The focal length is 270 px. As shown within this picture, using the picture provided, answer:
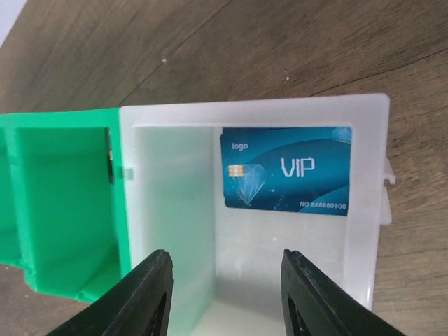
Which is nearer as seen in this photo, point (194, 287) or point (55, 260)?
point (194, 287)

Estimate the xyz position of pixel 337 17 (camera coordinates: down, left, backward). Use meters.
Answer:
(-0.087, -0.066, -0.156)

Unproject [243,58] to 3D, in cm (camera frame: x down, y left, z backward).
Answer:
(-7.5, -1.5, -18.8)

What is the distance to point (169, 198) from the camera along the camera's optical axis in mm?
167

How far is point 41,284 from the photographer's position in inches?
8.75

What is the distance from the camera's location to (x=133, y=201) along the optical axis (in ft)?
0.488

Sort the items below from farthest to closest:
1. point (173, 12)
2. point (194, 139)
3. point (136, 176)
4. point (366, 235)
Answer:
point (173, 12) → point (194, 139) → point (136, 176) → point (366, 235)

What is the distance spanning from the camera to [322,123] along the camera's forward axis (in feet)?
0.318

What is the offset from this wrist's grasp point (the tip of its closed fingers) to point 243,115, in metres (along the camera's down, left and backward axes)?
(-0.056, -0.007, -0.014)

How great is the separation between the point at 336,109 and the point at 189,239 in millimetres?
133

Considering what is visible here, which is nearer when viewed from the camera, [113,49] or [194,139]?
[194,139]

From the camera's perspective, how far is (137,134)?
141mm

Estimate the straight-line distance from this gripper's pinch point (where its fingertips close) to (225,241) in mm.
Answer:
121

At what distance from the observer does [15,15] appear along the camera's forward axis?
31.9cm

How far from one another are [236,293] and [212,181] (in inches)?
3.64

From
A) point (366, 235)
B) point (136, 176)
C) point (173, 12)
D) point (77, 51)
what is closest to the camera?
point (366, 235)

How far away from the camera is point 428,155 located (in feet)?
0.481

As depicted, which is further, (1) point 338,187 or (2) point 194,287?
(2) point 194,287

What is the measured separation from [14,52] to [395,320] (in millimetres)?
465

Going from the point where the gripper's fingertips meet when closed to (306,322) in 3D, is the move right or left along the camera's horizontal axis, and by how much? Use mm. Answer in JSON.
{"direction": "right", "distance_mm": 21}

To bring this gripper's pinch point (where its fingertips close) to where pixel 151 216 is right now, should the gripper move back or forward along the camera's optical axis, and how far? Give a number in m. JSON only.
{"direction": "forward", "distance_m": 0.060}

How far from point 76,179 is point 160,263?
0.189m

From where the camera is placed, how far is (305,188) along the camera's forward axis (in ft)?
0.570

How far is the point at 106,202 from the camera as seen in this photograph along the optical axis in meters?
0.268

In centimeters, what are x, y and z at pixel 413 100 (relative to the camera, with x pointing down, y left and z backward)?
(-3.6, -10.3, -14.6)

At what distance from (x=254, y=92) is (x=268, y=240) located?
4.12 inches
